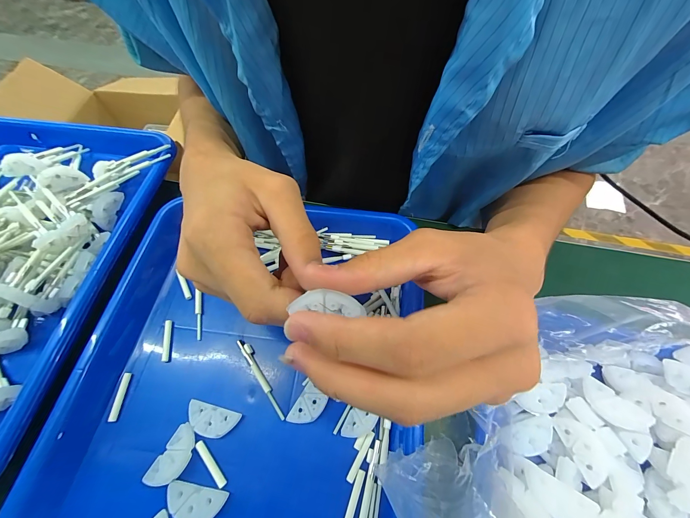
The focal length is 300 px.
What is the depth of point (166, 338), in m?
0.243
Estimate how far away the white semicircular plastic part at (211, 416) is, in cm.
21.5
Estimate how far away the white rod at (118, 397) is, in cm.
22.4
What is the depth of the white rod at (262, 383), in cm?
22.9
